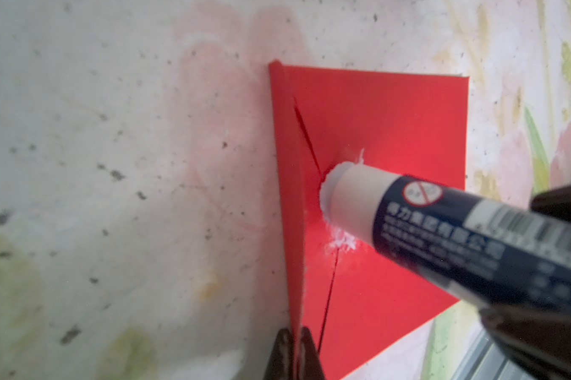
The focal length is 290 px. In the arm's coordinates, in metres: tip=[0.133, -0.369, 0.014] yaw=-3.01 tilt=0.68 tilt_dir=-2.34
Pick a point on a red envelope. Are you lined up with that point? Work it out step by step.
Red envelope: pixel (342, 112)
Spot straight below the gripper: (287, 339)
Gap right in the picture ≈ 0.021 m
Gap up in the picture ≈ 0.073 m
Picture right, in the arm's axes = (cos(yaw), sin(yaw)) = (cos(-3.01), sin(-3.01)) = (-0.991, -0.131)
Picture up, in the arm's axes = (-sin(yaw), cos(yaw)) = (0.131, -0.991)
Move = gap right × picture right + gap up × picture up = 0.021 × (-0.991, -0.131) + 0.073 × (0.131, -0.991) = (-0.011, -0.075) m
Target = tip + move = (0.133, -0.369) + (-0.011, -0.075) = (0.122, -0.444) m
Length of the move = √((-0.011)² + (-0.075)²) = 0.076 m
Lined up (within 0.02 m)? 0.076 ≥ 0.02, so no
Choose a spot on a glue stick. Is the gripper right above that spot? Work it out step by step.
Glue stick: pixel (498, 253)
Spot straight below the gripper: (287, 339)
Gap right in the picture ≈ 0.018 m
Gap up in the picture ≈ 0.039 m
Picture right, in the arm's axes = (cos(yaw), sin(yaw)) = (cos(-3.01), sin(-3.01)) = (-0.991, -0.131)
Picture up, in the arm's axes = (-sin(yaw), cos(yaw)) = (0.131, -0.991)
Move = gap right × picture right + gap up × picture up = 0.018 × (-0.991, -0.131) + 0.039 × (0.131, -0.991) = (-0.013, -0.041) m
Target = tip + move = (0.133, -0.369) + (-0.013, -0.041) = (0.120, -0.410) m
Length of the move = √((-0.013)² + (-0.041)²) = 0.043 m
Lined up (within 0.02 m)? 0.043 ≥ 0.02, so no
